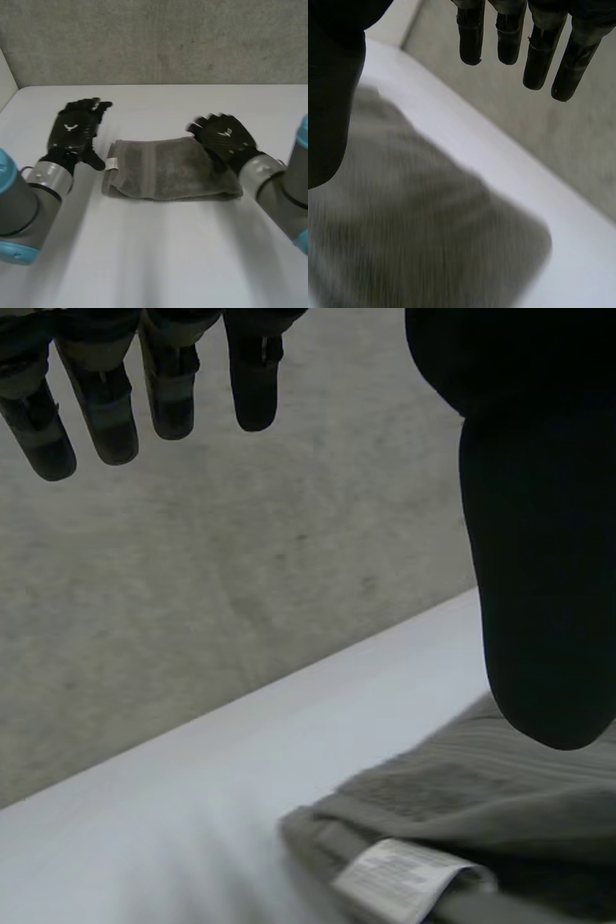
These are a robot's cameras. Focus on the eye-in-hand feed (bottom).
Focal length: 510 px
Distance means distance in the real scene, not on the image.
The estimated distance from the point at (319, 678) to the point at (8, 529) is 40 centimeters.
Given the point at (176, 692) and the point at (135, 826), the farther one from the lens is the point at (176, 692).
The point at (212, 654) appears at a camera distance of 64 centimeters.
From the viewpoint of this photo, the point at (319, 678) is 62 centimeters away.
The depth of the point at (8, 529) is 54 centimeters.
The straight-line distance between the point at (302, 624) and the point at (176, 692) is 19 centimeters.
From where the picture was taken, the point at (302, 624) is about 69 centimeters away.
